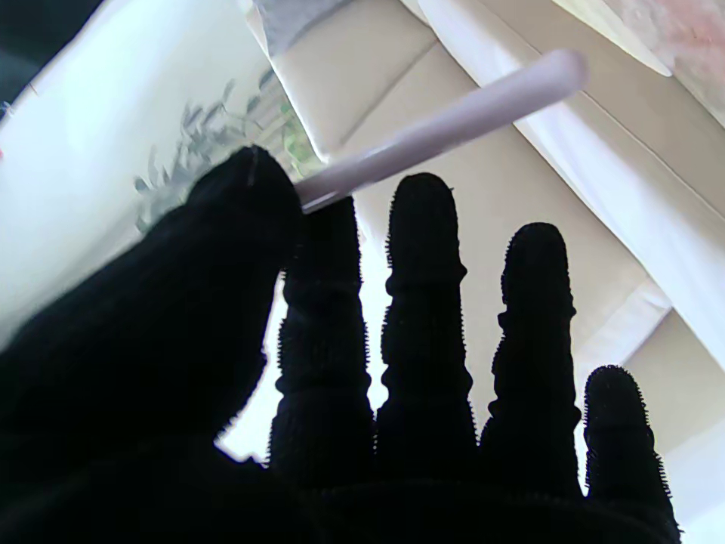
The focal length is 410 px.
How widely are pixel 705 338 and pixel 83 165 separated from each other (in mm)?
961

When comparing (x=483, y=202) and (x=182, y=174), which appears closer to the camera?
(x=483, y=202)

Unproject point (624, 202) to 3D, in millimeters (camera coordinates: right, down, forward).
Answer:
(253, -67, 371)

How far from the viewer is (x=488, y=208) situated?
441 mm

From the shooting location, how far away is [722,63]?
30.8 centimetres

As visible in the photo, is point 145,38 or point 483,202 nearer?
point 483,202

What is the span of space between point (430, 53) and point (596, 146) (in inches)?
10.11

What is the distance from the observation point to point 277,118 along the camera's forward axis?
63.9 cm

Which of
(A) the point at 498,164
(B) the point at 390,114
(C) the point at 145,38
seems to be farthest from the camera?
(C) the point at 145,38

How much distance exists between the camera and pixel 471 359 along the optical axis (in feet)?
1.30

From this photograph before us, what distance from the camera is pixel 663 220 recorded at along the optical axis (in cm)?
35.1

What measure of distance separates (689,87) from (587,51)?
0.11 metres

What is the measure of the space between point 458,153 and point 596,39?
19.2cm

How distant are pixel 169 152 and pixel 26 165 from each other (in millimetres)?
385

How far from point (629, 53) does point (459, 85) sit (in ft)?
0.61

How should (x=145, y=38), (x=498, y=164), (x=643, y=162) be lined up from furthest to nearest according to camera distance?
(x=145, y=38)
(x=498, y=164)
(x=643, y=162)

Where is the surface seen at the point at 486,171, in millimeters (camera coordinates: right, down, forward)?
(142, -114, 456)

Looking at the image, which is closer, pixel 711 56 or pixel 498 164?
pixel 711 56

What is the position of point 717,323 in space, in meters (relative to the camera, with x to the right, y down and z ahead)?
(0.300, 0.043, 0.314)

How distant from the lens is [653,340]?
335 mm

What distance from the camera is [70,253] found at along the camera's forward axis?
0.77 meters

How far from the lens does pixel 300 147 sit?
0.60 metres

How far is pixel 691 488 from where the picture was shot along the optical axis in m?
0.29
